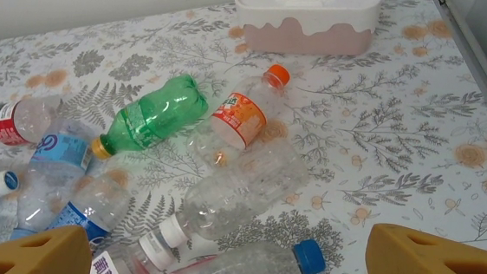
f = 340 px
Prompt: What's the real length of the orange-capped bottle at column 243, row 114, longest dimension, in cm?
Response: Looks like 15.6 centimeters.

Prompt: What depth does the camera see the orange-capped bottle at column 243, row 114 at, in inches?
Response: The depth is 15.5 inches.

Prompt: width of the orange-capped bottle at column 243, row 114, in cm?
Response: 5.3 centimeters

